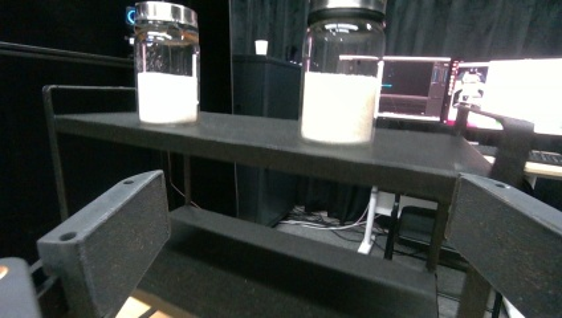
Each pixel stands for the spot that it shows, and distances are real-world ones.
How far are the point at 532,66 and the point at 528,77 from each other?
0.054 metres

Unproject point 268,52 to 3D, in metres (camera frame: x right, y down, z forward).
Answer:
(-0.106, -0.931, 2.515)

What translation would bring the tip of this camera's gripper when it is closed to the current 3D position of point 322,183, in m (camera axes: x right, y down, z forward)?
(0.356, 0.207, 2.385)

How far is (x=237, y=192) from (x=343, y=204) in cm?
96.4

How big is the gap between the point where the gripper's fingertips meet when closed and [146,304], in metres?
0.469

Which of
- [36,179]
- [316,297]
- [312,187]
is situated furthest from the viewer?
[312,187]

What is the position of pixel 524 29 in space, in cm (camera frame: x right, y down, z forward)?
(145.2, -77.0, 170.8)

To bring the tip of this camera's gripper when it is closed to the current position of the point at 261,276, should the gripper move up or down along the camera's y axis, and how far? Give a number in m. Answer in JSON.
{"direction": "down", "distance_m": 0.214}

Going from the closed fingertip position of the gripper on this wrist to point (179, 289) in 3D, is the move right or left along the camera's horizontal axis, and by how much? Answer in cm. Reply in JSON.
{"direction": "left", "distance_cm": 18.2}

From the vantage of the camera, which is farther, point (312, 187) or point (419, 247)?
point (312, 187)

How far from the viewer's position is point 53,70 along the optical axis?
3.650 feet

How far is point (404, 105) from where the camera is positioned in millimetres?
1897

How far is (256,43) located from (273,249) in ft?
5.354

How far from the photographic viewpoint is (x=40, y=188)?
3.588ft

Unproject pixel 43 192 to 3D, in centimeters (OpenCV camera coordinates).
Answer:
(-91.7, 13.1, 110.4)

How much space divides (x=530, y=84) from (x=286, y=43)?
1.681 m

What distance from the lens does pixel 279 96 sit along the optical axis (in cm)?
198.9

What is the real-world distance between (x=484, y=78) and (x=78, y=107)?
2.091 meters

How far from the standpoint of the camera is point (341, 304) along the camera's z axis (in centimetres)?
47.9

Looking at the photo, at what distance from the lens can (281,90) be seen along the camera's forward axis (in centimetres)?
201.9

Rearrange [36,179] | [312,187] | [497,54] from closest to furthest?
[36,179]
[497,54]
[312,187]

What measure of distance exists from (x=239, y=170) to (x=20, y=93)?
1.134 meters

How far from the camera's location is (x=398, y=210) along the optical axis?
1.497m

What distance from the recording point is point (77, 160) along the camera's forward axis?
118.8cm

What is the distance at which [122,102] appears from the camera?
53.95 inches

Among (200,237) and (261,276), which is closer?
(261,276)
